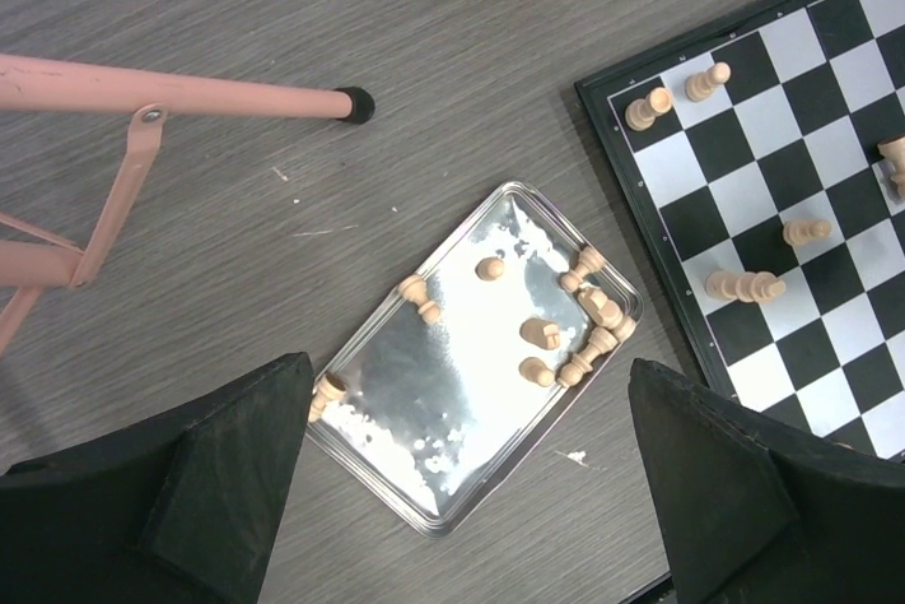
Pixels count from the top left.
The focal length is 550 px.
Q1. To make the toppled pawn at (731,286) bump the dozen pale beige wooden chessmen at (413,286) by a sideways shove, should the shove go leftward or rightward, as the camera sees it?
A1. leftward

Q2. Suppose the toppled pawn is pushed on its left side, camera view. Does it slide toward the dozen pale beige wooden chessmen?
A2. no

